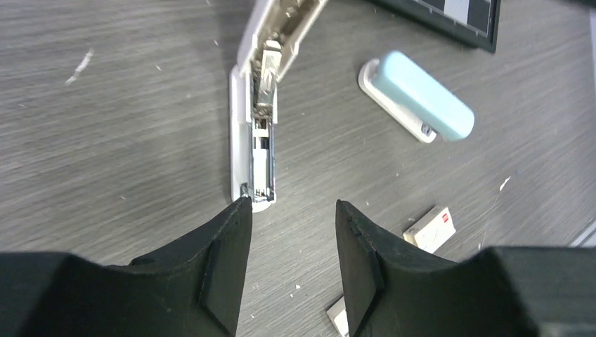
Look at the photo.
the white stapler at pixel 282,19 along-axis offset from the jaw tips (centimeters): 8.5
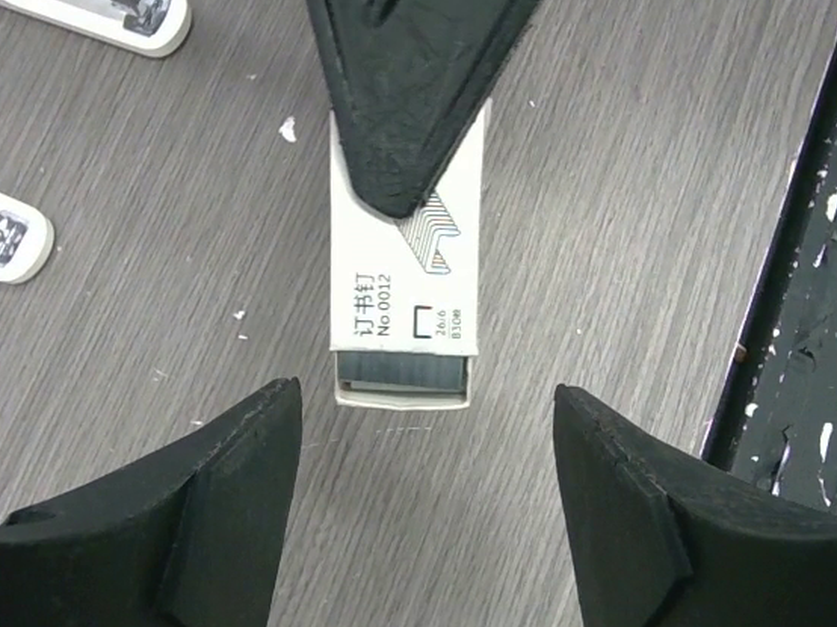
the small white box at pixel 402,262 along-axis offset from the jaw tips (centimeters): 1.3
